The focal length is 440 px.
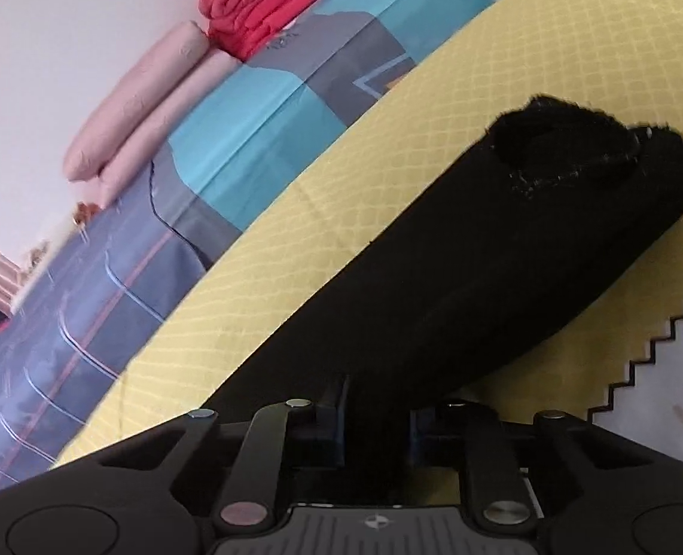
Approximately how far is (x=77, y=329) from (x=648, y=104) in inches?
33.83

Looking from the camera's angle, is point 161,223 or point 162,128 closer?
point 161,223

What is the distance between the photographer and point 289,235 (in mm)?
251

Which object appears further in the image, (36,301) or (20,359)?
(36,301)

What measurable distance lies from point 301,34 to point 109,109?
0.489 metres

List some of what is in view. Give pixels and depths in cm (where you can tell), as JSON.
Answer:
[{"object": "yellow cloth", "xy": [425, 126], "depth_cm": 22.5}, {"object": "pants", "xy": [485, 270]}]

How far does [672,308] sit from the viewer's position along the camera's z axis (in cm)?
9.9

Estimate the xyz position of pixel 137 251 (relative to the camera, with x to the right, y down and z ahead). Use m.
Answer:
(-0.345, -0.043, 0.696)

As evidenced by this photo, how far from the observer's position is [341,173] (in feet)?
0.832

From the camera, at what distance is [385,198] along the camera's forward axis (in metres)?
0.210

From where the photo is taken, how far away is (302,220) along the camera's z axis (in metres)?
0.250

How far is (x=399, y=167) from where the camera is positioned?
8.59 inches

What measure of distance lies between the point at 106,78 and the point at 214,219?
2.392ft

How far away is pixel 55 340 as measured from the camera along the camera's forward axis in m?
0.730

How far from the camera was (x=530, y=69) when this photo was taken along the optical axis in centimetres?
19.7

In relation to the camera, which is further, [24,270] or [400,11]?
[24,270]

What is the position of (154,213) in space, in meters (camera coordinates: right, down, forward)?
(-0.314, -0.107, 0.697)

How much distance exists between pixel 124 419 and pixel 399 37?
65.5 cm
